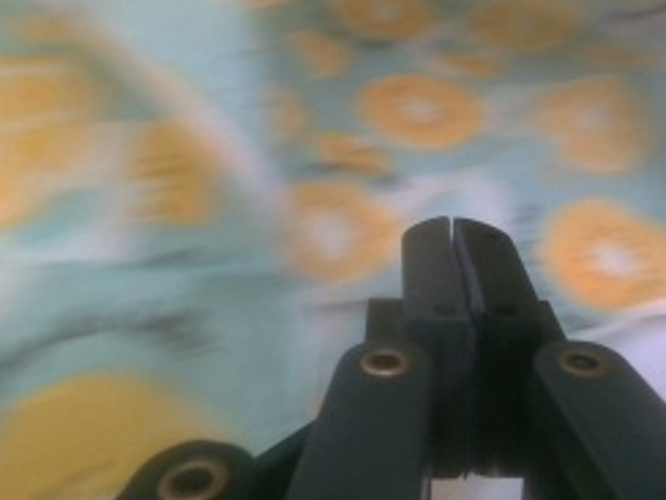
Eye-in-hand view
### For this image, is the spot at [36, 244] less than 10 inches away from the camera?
yes

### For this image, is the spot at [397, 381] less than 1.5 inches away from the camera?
no

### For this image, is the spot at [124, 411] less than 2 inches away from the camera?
no

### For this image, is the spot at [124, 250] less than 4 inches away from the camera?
no

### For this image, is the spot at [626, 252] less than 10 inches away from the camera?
yes

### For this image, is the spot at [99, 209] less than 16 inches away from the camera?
yes

